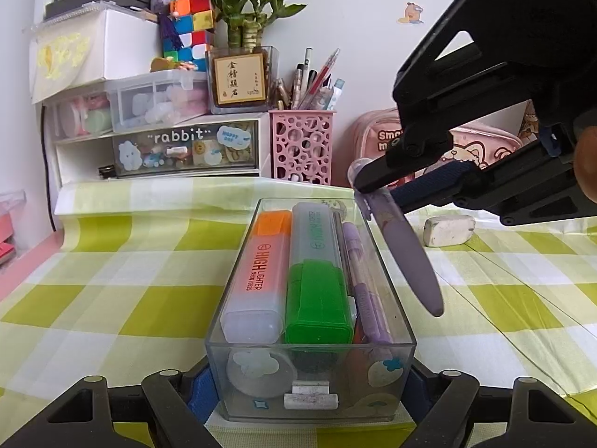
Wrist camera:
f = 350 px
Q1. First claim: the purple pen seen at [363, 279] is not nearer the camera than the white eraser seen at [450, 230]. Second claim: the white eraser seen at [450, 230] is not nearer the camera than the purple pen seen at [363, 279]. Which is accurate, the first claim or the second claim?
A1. The second claim.

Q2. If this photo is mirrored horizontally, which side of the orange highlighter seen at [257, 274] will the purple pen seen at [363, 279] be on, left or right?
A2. Left.

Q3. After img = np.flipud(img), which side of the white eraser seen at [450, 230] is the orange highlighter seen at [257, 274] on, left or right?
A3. Left.

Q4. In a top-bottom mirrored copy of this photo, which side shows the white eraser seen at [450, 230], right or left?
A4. Right.

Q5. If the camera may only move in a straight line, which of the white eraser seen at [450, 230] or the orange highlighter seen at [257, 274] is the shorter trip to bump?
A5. The orange highlighter.

